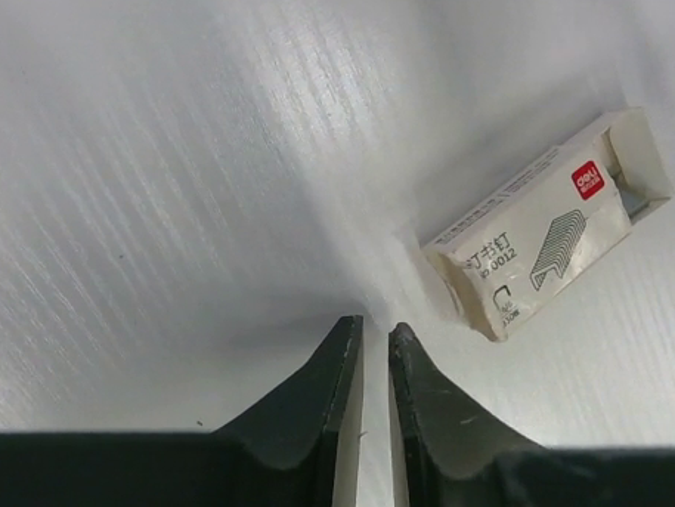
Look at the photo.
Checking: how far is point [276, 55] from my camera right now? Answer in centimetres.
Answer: 13.3
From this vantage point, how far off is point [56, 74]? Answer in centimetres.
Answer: 11.9
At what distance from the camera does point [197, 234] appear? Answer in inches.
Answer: 5.3
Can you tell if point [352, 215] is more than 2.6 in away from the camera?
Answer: Yes
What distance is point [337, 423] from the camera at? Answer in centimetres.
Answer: 8.5
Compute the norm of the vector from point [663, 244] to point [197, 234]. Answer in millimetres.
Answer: 151
